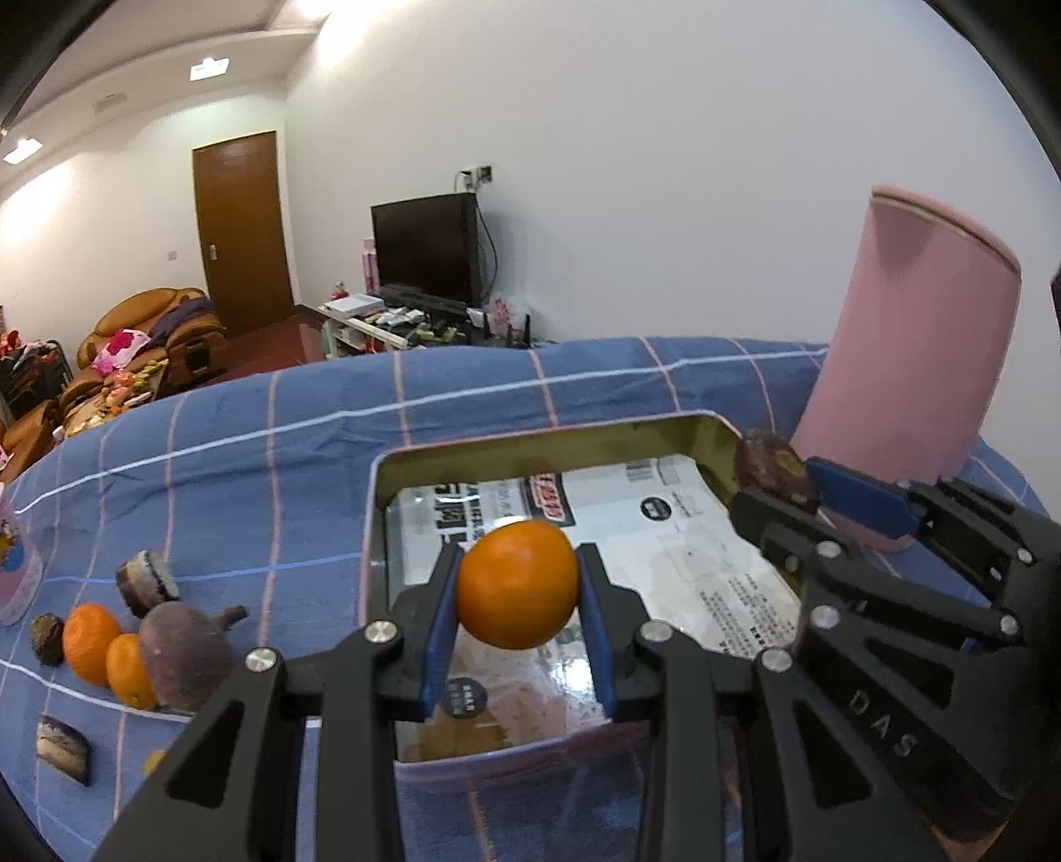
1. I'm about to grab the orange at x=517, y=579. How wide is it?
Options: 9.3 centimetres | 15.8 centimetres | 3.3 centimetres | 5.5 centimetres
3.3 centimetres
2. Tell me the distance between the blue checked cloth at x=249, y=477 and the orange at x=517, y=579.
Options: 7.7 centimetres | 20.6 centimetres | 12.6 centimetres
20.6 centimetres
